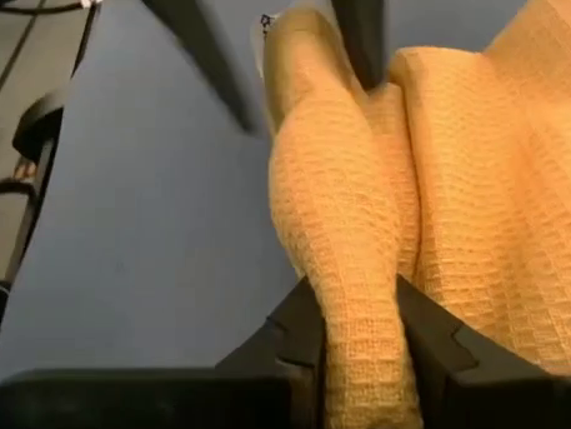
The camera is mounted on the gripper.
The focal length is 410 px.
(1) If I'm looking through this camera, how far away is the surface at column 350, row 79? [inches] Format: JSON
Solution: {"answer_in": 5.1}
(2) The surface at column 206, row 280 and the surface at column 339, row 240: which of them is farther from the lens? Format: JSON
Solution: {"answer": "surface at column 206, row 280"}
(3) Which one is closer up, the flat strip at column 565, row 186 or the surface at column 326, row 272? Format: JSON
Solution: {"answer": "surface at column 326, row 272"}
(4) Guess how far the surface at column 394, row 384 is from the lens. [inches] Format: JSON
Solution: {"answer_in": 2.7}
(5) Find the depth of the surface at column 404, row 165. [inches] Format: JSON
Solution: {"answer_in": 4.6}
(6) If I drew a straight line from the flat strip at column 565, row 186 to the surface at column 206, row 280, how long would it be? [inches] Format: JSON
Solution: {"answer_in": 4.1}
(7) How far back from the lens is the surface at column 21, row 283? [inches] Format: JSON
Solution: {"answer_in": 5.9}
